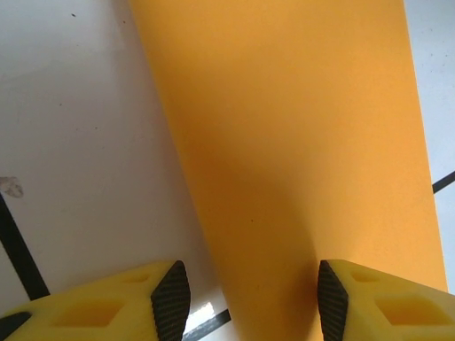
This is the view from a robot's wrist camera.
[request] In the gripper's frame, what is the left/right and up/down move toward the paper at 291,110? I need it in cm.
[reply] Right 1.1 cm and up 3.8 cm.
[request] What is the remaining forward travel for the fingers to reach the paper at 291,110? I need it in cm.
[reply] About 2.4 cm.
